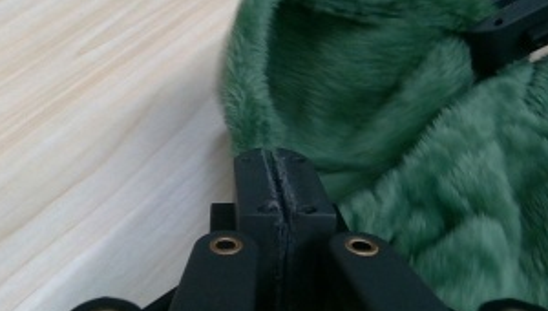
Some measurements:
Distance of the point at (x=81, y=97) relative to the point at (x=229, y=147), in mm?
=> 76 mm
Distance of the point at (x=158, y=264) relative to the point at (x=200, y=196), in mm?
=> 34 mm
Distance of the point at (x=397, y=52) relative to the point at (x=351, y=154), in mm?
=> 44 mm
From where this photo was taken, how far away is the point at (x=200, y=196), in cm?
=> 16.9 cm
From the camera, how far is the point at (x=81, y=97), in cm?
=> 18.3 cm
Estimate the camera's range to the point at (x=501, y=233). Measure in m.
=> 0.114 m
